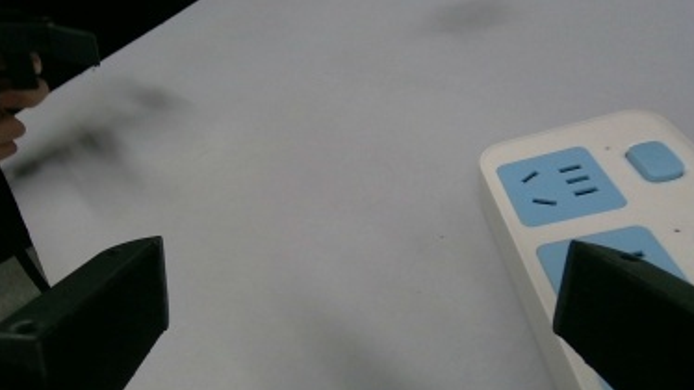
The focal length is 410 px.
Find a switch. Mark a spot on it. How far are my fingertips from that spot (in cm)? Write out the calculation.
Where the fingertips would meet: at (350, 242), depth ~ 11.2 cm
Switch: at (655, 160), depth ~ 14.1 cm
Ahead = object depth - fingertip depth = 14.1 - 11.2 = 2.9 cm
Right of the fingertips ~ 11.0 cm
Down from the fingertips ~ -2.7 cm
Total distance = sqrt(ahead**2 + right**2 + down**2) = sqrt(2.9**2 + 11.0**2 + (-2.7)**2) = 11.7 cm
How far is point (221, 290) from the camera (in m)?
0.21
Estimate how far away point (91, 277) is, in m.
0.07
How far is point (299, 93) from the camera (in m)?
0.31
